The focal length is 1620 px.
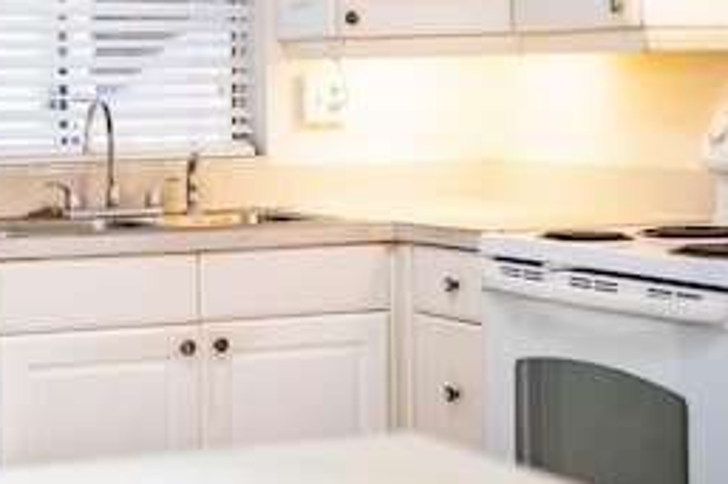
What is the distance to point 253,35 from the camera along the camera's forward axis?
424 centimetres

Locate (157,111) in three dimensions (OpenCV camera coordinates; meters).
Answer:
(-0.53, -0.33, 4.11)

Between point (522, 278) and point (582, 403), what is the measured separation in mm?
259

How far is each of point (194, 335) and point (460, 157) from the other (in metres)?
1.25

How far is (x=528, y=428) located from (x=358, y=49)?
1.12 metres

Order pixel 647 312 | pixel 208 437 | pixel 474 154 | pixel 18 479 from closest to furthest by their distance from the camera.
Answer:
pixel 18 479 < pixel 647 312 < pixel 208 437 < pixel 474 154

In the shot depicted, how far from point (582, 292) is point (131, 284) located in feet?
3.14

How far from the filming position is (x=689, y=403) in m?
2.90

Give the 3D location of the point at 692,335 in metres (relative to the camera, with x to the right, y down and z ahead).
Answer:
(0.56, 0.16, 2.88)

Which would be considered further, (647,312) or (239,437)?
(239,437)

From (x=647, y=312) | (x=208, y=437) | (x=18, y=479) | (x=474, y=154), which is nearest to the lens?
(x=18, y=479)

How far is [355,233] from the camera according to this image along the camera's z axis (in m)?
3.66

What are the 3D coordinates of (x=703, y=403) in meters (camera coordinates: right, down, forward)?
(0.57, 0.27, 2.87)

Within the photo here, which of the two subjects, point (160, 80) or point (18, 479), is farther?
point (160, 80)

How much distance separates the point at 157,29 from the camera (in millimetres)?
4107

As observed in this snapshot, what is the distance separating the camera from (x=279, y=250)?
3569 millimetres

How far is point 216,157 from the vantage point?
416 centimetres

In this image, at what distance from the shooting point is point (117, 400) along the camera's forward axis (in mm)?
3433

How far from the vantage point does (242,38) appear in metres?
4.25

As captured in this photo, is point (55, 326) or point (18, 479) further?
point (55, 326)

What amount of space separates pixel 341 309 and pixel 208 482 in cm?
255

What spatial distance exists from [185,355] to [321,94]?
1.05 metres

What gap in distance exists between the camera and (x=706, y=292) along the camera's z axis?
9.27ft
